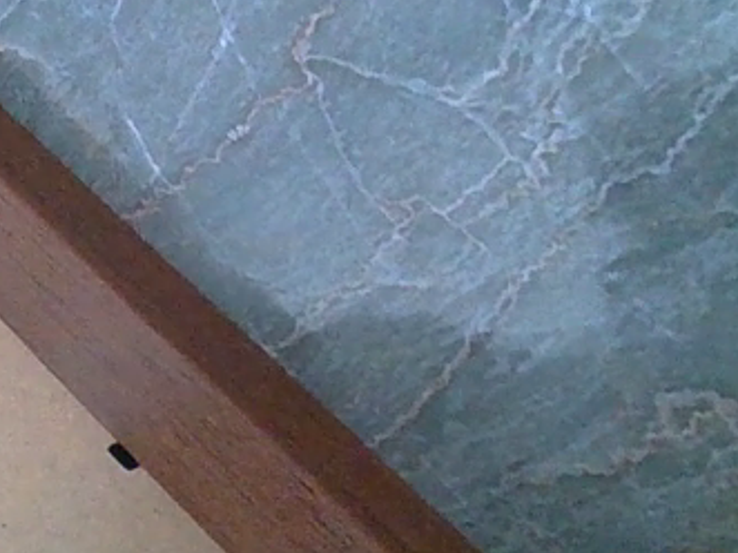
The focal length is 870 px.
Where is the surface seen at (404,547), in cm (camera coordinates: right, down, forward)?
(0.4, 2.9, 9.3)

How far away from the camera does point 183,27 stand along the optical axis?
11.2 centimetres

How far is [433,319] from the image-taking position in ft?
0.34

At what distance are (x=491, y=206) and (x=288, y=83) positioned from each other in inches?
1.15

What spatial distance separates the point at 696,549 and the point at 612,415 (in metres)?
0.02

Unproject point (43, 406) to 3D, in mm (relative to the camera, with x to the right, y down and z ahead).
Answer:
(-48, 19, 125)

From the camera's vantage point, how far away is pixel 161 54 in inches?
4.46

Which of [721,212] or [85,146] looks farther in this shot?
[85,146]

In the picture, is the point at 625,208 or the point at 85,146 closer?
the point at 625,208

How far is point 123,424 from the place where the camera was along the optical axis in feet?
0.34

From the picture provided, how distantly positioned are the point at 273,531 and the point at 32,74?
7.3 cm

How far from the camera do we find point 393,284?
106 mm

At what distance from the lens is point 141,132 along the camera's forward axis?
0.379 feet

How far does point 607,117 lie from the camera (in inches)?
3.78

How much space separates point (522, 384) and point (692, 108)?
34 millimetres

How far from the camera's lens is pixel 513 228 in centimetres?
10.0

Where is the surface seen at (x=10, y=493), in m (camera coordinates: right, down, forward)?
(-0.055, 0.033, 0.128)

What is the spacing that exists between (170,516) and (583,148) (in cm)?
7.2

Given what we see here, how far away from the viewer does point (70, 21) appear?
0.386ft

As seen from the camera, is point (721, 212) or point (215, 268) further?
point (215, 268)
